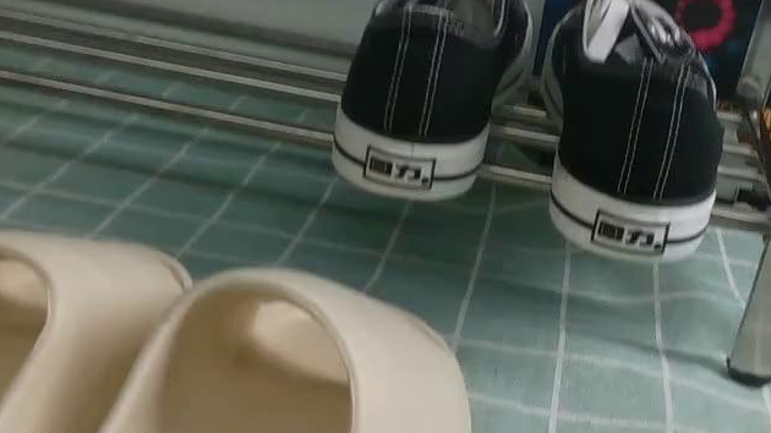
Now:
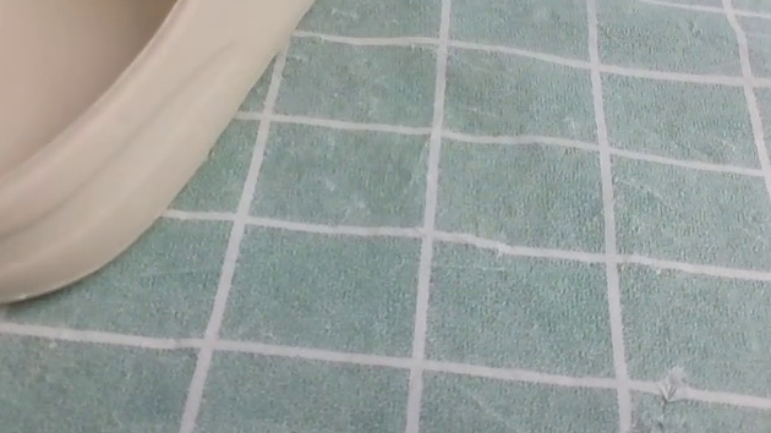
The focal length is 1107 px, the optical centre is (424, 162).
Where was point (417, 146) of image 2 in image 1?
out of view
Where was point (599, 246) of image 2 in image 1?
out of view
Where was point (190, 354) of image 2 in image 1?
out of view
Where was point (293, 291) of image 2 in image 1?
out of view
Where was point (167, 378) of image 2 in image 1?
out of view
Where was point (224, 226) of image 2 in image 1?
out of view
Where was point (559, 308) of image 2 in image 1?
out of view
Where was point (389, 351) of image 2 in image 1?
out of view
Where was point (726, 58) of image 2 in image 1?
out of view
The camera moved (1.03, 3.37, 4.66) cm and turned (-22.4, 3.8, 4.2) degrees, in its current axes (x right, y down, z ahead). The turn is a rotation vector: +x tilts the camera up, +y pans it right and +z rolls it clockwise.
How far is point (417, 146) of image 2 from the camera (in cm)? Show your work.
In image 1: out of view, so can't triangulate
Depth by eye ≈ 31.2 cm
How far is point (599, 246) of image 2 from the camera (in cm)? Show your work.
In image 1: out of view, so can't triangulate
Depth by eye ≈ 29.0 cm
